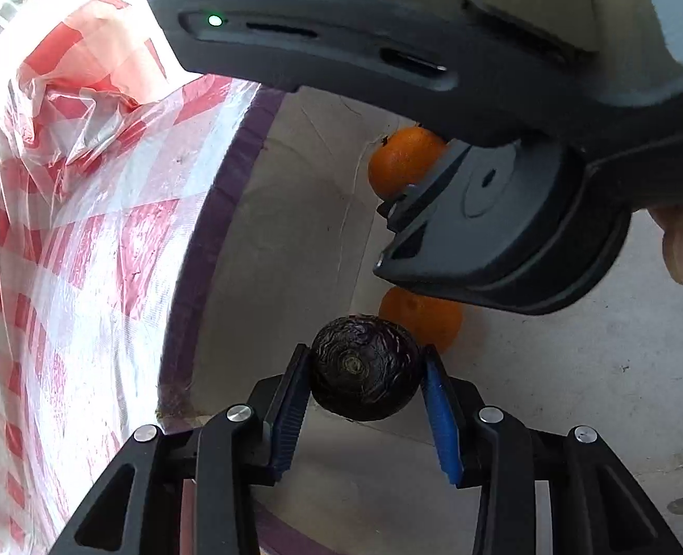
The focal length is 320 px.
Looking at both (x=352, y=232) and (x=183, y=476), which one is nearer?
(x=183, y=476)

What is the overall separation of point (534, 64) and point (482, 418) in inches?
3.13

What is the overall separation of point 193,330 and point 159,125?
0.163m

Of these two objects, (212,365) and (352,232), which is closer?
(212,365)

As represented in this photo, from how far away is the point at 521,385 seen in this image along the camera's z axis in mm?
137

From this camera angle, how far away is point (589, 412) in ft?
0.378

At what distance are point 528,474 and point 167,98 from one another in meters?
0.271

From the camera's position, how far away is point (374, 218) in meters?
0.206

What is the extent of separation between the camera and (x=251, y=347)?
0.126 m

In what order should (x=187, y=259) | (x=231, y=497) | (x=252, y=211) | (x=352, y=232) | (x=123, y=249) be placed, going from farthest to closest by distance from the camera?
(x=352, y=232), (x=123, y=249), (x=252, y=211), (x=187, y=259), (x=231, y=497)

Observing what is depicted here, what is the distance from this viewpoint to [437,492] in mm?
135

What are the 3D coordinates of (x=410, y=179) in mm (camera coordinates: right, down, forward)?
(33, -48, 148)

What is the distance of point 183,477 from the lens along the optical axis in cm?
6.6

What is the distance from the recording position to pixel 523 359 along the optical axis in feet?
0.463

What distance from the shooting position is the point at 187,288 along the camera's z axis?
10.1cm

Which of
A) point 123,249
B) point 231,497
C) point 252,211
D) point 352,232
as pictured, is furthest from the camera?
point 352,232

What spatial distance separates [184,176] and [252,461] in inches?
4.81

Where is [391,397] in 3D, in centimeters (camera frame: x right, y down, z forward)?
(1.7, 4.2, 10.5)

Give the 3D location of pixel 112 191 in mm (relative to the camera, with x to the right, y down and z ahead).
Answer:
(-170, -62, 187)

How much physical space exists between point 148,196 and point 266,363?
107 mm

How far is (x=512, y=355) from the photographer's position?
14.4cm

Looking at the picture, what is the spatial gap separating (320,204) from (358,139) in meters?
0.058
